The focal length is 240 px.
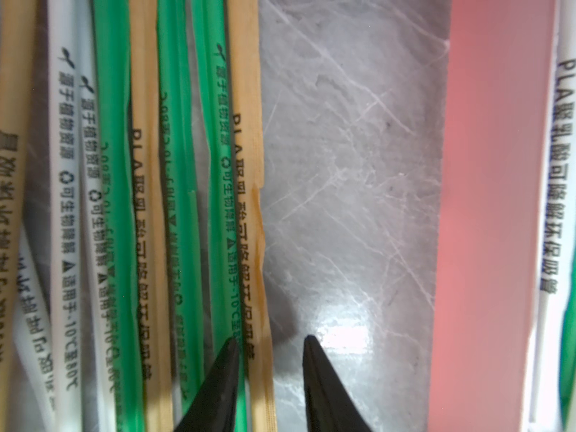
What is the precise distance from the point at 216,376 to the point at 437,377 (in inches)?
3.90

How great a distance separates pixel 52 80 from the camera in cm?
7.6

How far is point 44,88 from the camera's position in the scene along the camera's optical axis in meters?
0.08

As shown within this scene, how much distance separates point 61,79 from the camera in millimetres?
77

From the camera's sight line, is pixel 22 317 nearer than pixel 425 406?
Yes

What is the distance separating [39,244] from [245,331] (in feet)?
0.28

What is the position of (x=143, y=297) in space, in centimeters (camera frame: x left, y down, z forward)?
(5.5, 2.9, 9.0)

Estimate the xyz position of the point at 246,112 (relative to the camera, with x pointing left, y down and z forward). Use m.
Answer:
(0.016, -0.037, 0.090)

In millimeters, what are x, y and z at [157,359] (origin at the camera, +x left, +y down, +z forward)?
(51, 53, 92)

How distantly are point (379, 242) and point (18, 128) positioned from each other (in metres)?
0.14

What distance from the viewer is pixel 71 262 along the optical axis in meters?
0.08

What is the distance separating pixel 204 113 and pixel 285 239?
0.06 metres

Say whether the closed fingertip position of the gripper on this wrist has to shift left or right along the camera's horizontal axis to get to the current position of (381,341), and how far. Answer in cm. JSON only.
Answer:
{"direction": "right", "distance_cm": 4.7}

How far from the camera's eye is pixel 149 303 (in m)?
0.09

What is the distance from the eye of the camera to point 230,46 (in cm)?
8.8

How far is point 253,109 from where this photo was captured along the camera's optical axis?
0.09m

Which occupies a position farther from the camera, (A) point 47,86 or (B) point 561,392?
(B) point 561,392

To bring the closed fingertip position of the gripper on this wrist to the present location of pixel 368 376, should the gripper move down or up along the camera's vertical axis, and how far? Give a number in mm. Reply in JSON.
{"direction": "down", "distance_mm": 19}

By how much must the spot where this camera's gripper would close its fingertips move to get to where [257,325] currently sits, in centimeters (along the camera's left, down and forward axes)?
(0.7, -0.8, 0.1)

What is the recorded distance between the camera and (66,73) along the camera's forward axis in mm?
77

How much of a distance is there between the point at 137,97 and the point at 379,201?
0.10 m

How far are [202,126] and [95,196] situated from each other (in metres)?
0.05

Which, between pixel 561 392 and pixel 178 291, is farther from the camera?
pixel 561 392

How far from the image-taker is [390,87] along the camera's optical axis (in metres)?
0.10

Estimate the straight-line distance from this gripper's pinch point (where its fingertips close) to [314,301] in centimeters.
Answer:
2.4
